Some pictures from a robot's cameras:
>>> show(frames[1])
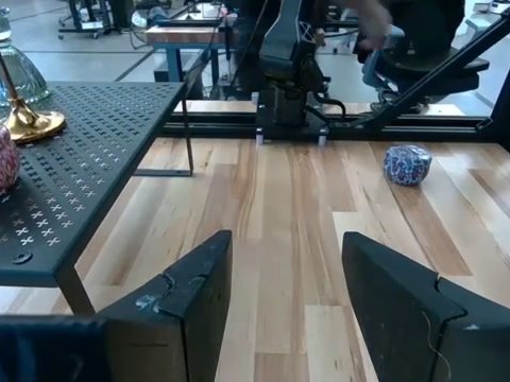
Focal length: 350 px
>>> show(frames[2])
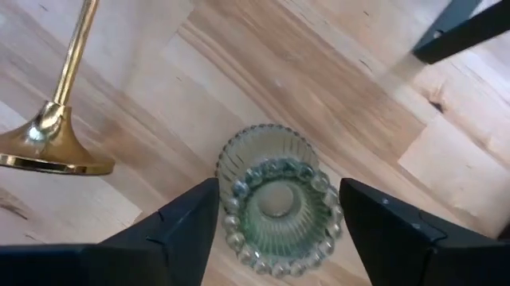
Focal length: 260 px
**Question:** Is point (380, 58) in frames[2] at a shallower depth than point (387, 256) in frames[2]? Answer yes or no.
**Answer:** No

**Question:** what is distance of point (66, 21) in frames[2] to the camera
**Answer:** About 16.6 cm

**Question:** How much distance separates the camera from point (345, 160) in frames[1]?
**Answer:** About 54.1 cm

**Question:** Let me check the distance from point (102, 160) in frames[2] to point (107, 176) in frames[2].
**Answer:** About 1.6 cm

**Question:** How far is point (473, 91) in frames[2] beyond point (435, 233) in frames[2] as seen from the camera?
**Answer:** About 11.4 cm

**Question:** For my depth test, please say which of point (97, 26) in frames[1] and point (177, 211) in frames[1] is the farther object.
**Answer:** Point (97, 26) in frames[1]

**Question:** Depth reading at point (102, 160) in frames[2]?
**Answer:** About 15.8 cm

